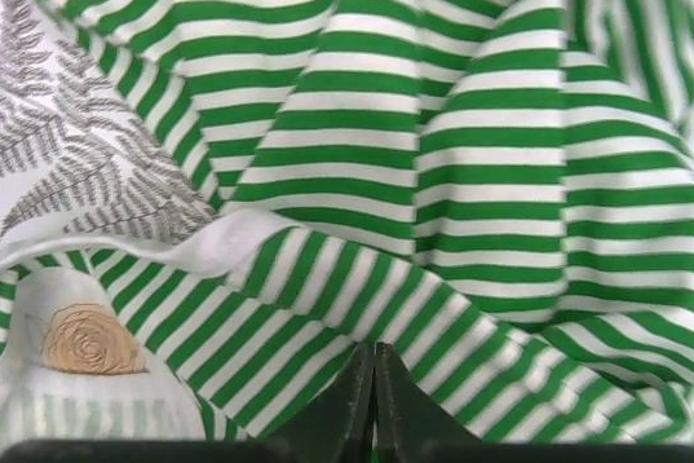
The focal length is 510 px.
Question: L/R offset to the striped fabric at pixel (x=465, y=139) from the tips in cm? Leave out the unit. Positive means left.
Answer: -2.4

Question: tcp to the striped fabric at pixel (x=465, y=139) along the approach axis, how far
[cm] Leave out the unit.
Answer: 3.6

